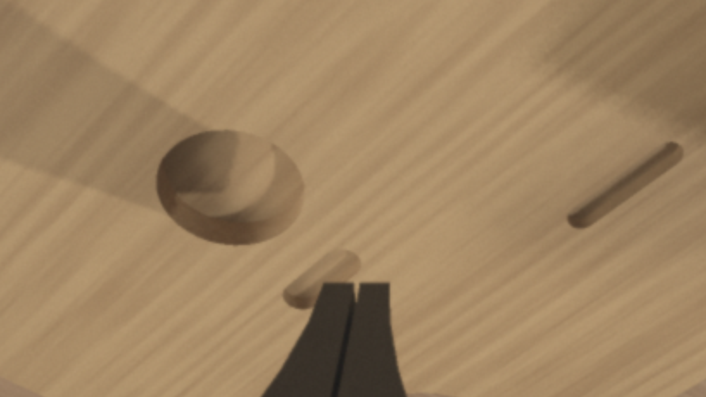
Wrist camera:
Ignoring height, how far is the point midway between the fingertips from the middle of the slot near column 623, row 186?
around 5.0 centimetres

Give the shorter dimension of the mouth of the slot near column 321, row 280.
around 0.8 centimetres

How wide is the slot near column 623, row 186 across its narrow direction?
around 0.6 centimetres

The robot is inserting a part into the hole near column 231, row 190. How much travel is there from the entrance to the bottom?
around 0.7 centimetres

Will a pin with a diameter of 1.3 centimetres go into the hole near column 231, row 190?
yes

